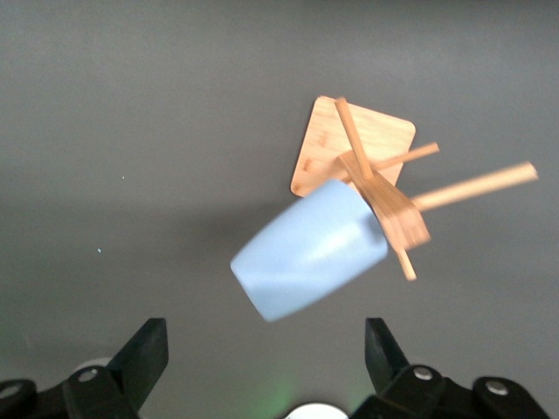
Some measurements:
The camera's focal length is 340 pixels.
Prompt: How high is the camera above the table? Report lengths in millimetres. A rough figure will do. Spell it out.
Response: Five hundred fifty-six millimetres

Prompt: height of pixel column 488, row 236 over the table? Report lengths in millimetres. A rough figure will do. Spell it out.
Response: Zero millimetres

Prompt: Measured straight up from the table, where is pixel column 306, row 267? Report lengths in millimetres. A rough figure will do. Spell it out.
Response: Three hundred thirty-five millimetres

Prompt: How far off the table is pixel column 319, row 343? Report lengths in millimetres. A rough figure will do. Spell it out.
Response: Zero millimetres

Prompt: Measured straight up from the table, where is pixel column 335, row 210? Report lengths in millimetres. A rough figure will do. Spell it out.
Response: Three hundred thirteen millimetres

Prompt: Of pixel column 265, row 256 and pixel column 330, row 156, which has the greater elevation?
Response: Pixel column 265, row 256

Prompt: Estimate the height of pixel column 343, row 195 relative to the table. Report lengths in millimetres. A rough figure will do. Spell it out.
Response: Three hundred four millimetres

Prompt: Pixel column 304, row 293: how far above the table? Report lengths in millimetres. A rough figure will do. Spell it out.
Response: Three hundred thirty-five millimetres

